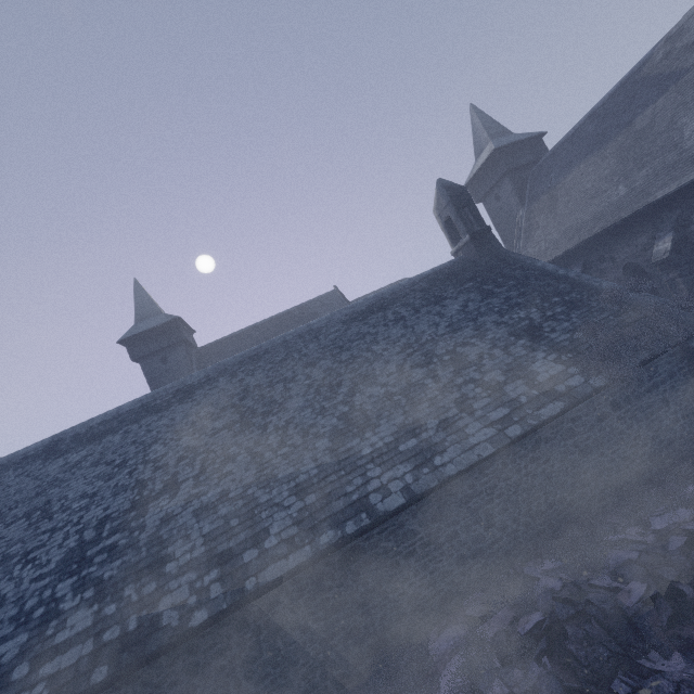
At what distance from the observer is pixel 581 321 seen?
11.8 meters

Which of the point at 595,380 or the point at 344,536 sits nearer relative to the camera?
the point at 344,536

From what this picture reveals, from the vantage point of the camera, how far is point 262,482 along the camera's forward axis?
959 cm

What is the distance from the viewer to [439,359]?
1186cm

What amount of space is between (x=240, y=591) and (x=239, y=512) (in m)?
1.86

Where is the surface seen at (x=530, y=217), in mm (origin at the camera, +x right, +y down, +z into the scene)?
(11736, -8274, 22156)

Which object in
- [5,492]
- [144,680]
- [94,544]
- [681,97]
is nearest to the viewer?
[144,680]

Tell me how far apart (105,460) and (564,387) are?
1480cm

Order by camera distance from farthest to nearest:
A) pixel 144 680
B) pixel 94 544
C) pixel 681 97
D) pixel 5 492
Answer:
pixel 681 97
pixel 5 492
pixel 94 544
pixel 144 680

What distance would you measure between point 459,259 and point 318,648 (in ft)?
51.2

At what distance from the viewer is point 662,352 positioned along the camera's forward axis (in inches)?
401

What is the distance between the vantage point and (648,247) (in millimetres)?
14961

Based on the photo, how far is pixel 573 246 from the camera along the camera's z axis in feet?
57.3

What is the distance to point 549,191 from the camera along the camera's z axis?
2081cm

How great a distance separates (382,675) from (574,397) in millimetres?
8125

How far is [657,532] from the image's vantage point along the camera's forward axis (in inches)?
299

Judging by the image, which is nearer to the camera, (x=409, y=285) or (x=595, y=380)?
(x=595, y=380)

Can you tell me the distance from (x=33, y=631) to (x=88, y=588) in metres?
1.20

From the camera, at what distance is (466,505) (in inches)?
343

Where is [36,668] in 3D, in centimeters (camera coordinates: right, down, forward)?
(-650, 673, 726)

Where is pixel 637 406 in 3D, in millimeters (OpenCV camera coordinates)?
(8327, 1696, 9961)

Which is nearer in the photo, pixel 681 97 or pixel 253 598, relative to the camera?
pixel 253 598

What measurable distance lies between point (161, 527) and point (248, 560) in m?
2.88
